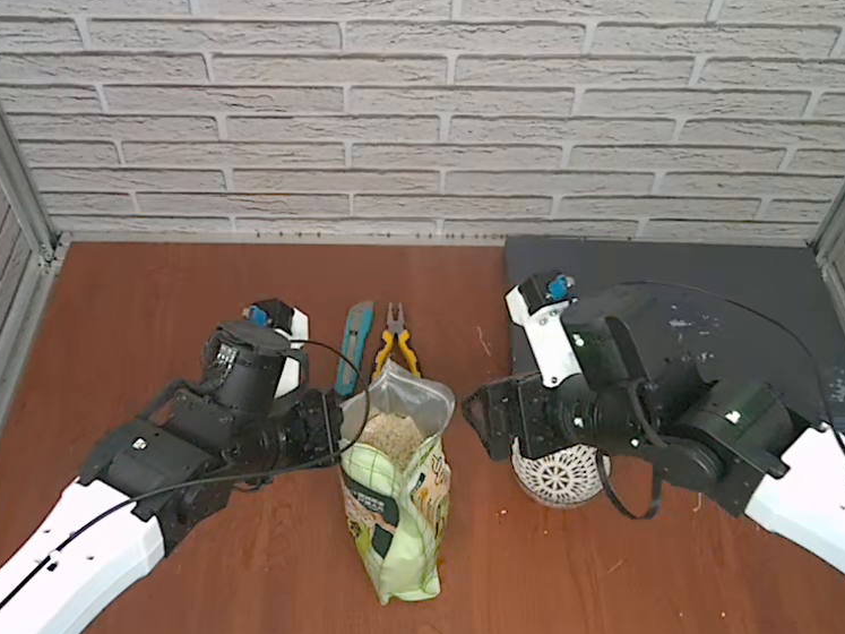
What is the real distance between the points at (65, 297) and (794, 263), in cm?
109.3
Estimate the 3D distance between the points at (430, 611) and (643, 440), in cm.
42.8
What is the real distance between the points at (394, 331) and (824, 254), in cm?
68.0
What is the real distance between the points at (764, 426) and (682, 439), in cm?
4.9
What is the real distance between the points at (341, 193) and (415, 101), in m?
0.191
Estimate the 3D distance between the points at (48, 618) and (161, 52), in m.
0.770
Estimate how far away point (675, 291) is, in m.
1.121
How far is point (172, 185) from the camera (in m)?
1.189
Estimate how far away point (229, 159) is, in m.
1.160
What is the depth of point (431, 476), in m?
0.830
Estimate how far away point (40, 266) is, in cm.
126.4
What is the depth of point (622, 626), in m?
0.876
